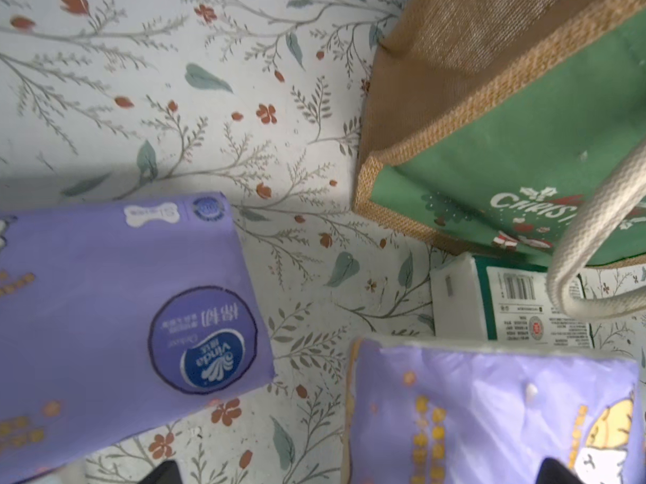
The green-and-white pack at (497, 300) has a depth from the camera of 26.6 centimeters.
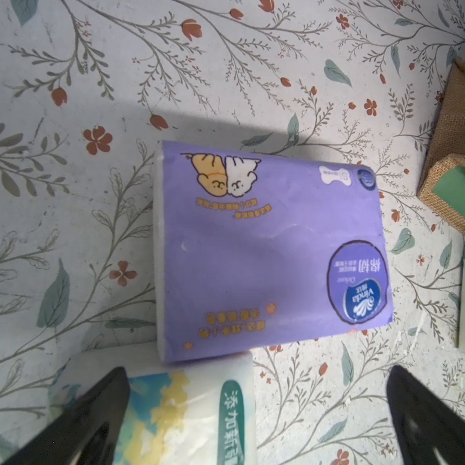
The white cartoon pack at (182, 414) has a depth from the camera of 11.1 centimeters.
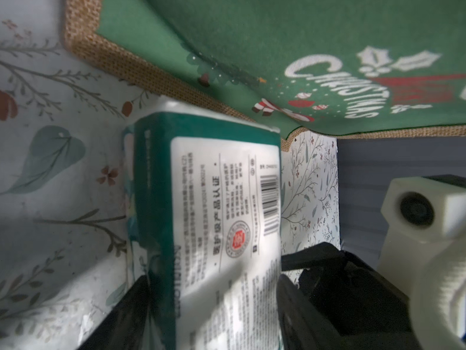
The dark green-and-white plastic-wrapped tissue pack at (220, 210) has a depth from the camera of 8.8 centimeters.
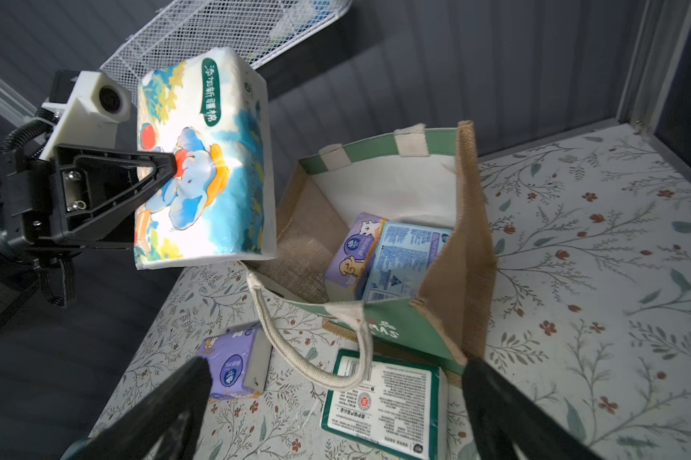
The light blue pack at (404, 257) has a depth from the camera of 33.0 centimeters.
